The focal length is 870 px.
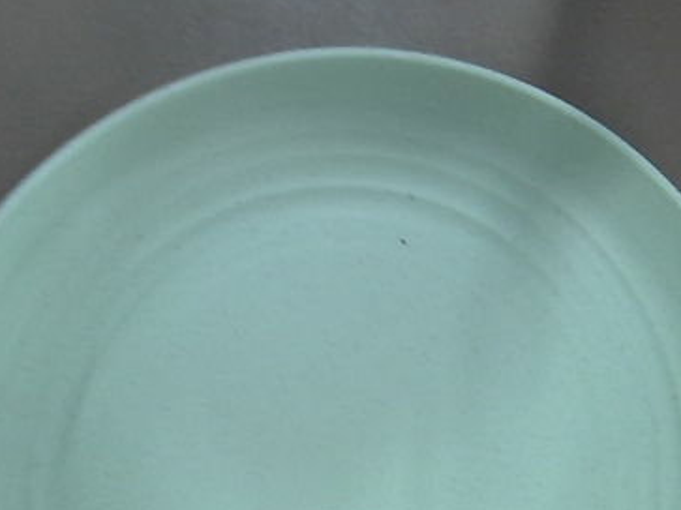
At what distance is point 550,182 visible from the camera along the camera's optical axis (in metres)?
0.249

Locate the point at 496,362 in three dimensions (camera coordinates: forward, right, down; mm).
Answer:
(243, 43, 30)

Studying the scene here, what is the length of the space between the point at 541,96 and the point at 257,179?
0.080 metres

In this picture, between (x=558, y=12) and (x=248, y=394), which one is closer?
(x=248, y=394)

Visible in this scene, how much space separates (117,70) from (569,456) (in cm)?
16.7

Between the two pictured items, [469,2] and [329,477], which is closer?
[329,477]

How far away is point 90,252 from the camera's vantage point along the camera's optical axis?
0.223 metres

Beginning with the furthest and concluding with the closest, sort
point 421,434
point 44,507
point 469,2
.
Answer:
1. point 469,2
2. point 421,434
3. point 44,507

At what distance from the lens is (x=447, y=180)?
0.245 meters

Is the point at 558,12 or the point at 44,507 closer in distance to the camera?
the point at 44,507

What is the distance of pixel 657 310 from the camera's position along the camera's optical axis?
0.822 ft

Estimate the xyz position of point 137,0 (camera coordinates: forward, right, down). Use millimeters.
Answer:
(248, -58, -73)

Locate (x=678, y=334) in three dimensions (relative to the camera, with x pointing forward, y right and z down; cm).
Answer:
(25.0, 9.4, 2.3)

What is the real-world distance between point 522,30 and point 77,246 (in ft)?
0.473

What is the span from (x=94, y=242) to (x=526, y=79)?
134 millimetres

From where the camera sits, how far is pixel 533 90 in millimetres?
244

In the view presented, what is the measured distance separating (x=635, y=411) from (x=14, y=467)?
17.0cm

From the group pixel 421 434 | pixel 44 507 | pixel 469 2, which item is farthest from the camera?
pixel 469 2

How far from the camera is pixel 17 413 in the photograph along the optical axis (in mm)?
217

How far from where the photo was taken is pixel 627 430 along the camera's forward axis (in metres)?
0.248

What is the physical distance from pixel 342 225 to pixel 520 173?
0.052 meters

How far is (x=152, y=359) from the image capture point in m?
0.226

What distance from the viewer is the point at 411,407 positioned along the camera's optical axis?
9.34 inches
